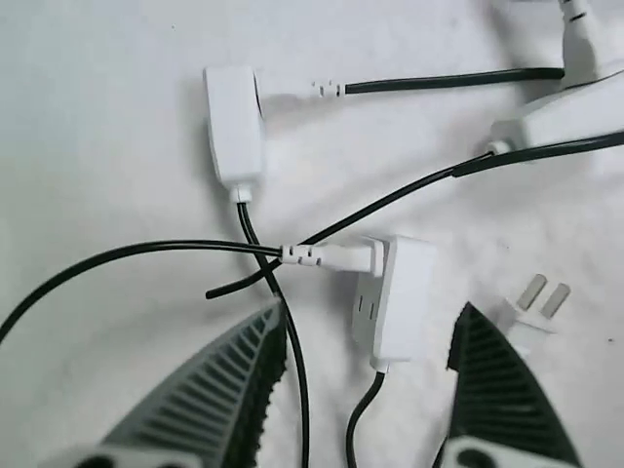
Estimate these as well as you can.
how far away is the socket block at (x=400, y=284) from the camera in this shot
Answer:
approx. 15.9 cm
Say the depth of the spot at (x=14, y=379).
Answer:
approx. 19.2 cm
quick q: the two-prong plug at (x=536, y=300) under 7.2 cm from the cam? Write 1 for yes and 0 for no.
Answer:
0
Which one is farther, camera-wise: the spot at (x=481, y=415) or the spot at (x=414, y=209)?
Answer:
the spot at (x=414, y=209)
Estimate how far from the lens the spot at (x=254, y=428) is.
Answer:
approx. 9.4 cm
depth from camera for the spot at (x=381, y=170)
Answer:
approx. 16.8 cm
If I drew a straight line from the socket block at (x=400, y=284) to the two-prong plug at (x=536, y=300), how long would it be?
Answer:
approx. 5.6 cm
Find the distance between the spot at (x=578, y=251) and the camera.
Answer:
approx. 16.7 cm
